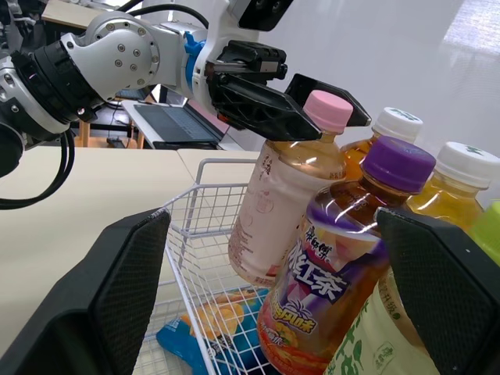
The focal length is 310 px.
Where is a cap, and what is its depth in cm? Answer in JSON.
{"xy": [401, 166], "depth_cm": 14.4}
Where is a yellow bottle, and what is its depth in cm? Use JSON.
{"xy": [466, 169], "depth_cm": 17.0}
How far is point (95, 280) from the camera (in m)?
0.060
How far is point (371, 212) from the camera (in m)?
0.155
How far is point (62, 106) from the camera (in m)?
0.255
